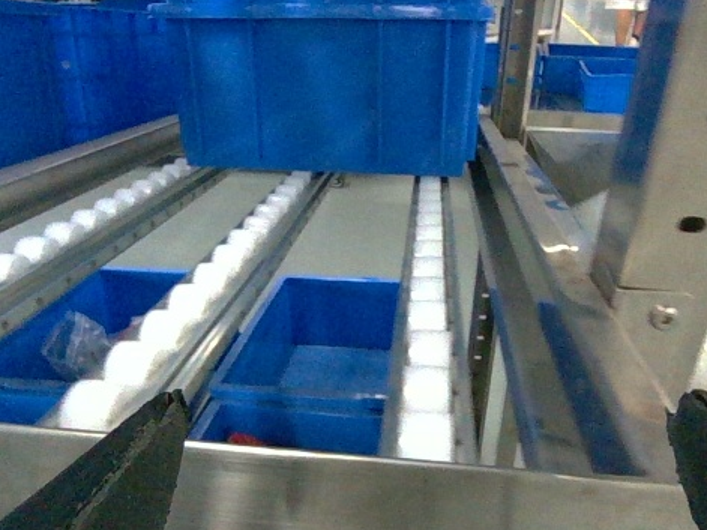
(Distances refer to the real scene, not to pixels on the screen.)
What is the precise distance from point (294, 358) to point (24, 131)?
761 millimetres

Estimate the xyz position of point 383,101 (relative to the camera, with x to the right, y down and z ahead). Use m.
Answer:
(0.031, -0.168, 0.622)

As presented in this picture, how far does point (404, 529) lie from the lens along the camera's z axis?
195 mm

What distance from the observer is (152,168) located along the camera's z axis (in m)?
0.821

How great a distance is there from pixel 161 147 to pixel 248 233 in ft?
1.290

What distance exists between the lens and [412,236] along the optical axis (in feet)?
1.581

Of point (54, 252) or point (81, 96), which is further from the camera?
point (81, 96)

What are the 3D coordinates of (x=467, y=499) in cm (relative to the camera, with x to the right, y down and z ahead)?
(3.6, 7.4, 18.8)

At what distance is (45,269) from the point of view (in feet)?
1.448

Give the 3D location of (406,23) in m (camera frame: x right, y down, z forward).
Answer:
(0.051, -0.235, 0.587)

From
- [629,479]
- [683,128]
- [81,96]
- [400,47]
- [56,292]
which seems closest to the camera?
[629,479]

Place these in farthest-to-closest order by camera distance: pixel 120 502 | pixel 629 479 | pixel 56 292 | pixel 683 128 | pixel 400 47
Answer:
pixel 400 47 > pixel 56 292 > pixel 683 128 > pixel 629 479 > pixel 120 502

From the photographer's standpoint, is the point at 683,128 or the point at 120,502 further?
the point at 683,128

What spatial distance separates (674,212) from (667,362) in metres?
0.086

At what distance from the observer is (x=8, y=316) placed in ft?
1.316

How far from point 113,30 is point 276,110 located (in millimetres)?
296

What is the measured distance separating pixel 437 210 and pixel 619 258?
10.38 inches

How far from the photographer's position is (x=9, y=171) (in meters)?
0.571

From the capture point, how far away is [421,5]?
580 mm

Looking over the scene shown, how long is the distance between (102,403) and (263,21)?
18.36 inches

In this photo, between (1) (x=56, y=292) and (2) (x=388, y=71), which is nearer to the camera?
(1) (x=56, y=292)

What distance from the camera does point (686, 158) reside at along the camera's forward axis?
251 mm

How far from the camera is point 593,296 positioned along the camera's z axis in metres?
0.302
